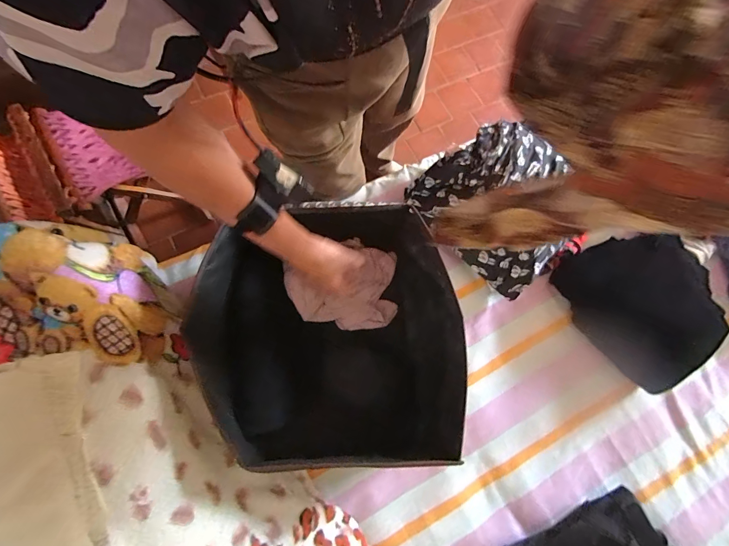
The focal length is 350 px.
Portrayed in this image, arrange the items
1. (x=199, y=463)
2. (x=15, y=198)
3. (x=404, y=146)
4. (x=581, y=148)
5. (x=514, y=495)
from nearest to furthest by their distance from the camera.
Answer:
(x=581, y=148)
(x=199, y=463)
(x=514, y=495)
(x=15, y=198)
(x=404, y=146)

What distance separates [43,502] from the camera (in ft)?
0.99

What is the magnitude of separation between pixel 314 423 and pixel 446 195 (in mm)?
512

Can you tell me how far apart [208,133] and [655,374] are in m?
0.80

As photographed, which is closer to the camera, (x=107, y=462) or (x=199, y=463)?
(x=107, y=462)

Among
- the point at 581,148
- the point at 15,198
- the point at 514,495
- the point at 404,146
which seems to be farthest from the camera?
the point at 404,146

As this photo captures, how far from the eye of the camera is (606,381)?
66.5 cm

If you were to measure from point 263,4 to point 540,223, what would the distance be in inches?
15.06

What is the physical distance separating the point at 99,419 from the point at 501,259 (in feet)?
2.20

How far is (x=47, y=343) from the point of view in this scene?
15.51 inches

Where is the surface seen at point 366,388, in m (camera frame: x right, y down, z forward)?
(0.004, 0.225, 0.684)

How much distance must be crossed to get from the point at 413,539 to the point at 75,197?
101.1cm

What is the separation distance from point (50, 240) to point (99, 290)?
83 millimetres

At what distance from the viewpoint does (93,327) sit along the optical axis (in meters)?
0.44

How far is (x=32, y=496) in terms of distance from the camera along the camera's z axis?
0.30m

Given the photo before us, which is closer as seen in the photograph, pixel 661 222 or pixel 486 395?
pixel 661 222

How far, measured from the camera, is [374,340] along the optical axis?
72.1cm

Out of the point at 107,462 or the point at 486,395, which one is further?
the point at 486,395

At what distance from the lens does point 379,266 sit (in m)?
0.69

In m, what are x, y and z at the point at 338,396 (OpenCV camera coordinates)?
(-0.052, 0.244, 0.694)

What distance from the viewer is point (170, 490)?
1.343ft

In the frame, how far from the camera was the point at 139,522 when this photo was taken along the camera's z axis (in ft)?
1.25

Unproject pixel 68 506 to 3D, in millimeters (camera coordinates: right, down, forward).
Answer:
(-264, 209, 313)
